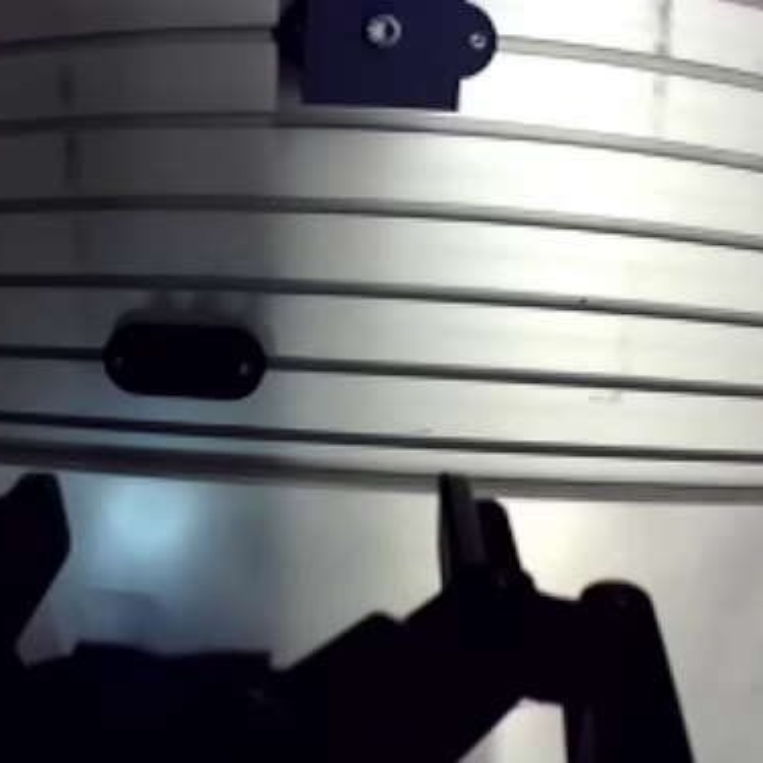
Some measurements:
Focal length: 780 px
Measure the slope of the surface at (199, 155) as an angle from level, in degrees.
0 deg
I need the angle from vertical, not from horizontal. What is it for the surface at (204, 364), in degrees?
75 deg
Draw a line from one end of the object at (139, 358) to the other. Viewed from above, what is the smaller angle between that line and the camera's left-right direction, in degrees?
5 deg
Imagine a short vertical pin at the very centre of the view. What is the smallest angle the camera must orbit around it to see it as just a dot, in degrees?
22 deg
